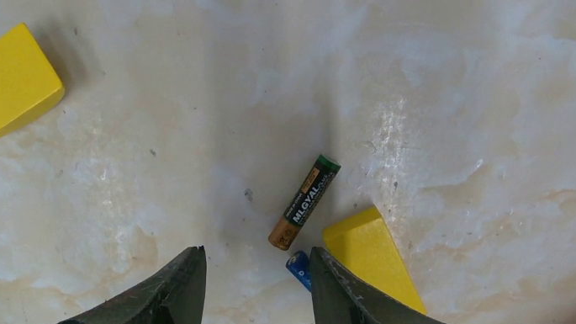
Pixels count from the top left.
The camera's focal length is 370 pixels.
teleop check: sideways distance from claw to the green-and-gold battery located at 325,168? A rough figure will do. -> right 3 cm
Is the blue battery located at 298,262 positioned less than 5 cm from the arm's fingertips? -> yes
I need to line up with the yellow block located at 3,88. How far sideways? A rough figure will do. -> left 9 cm
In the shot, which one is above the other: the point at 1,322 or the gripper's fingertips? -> the gripper's fingertips
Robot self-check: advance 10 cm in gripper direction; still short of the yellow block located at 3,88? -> no
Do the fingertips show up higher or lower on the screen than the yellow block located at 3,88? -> lower
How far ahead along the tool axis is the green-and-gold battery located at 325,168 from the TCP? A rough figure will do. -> 2 cm
